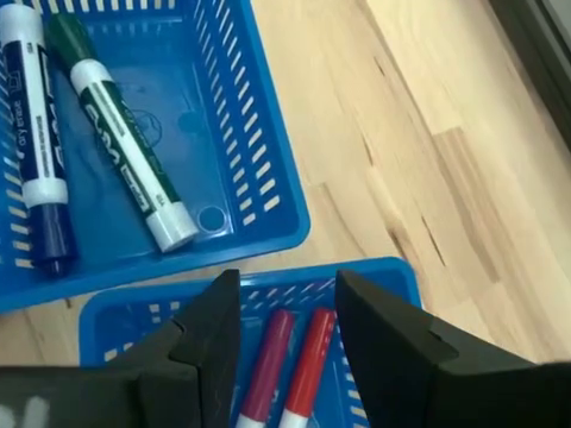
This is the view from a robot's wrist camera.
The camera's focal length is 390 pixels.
Based on the image, should the gripper go right or left to line up with the green marker at pixel (118,142)?
1. left
2. right
-> 1
For the green marker at pixel (118,142), the stationary target, which direction must the blue marker at pixel (30,142) be moved horizontally in the image?
1. right
2. left
-> 1
In the camera frame, which vertical direction should the end effector take to reach the blue marker at pixel (30,142): down or up?
1. down
2. up
-> 2
Determine whether a 10 centimeters forward translation of the gripper moves the fingertips beyond the point level with the blue marker at pixel (30,142).
1. Yes
2. No
-> 1
